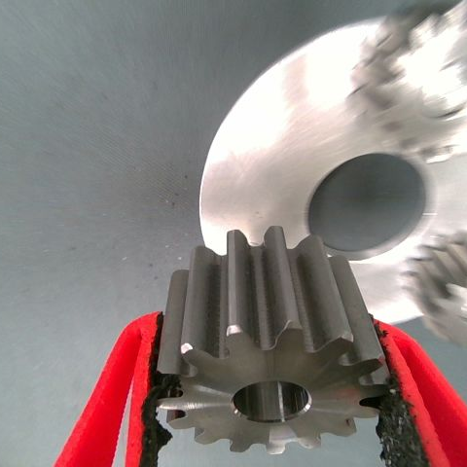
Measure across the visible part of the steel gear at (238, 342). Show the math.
True size: about 4.3 cm
Opposite edges: (159, 350), (374, 331)
Size in pixels = sqrt((374 - 159)^2 + (350 - 331)^2) = 216 px
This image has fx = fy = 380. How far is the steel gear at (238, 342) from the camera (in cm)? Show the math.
Depth = focal length * true size / size in pixels = 380 * 4.3 / 216 = 7.6 cm
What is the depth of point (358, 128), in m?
0.14
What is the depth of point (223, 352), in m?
0.07
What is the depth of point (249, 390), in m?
0.09
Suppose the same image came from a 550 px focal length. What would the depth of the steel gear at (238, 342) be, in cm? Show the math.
Depth = focal length * true size / size in pixels = 550 * 4.3 / 216 = 10.9 cm
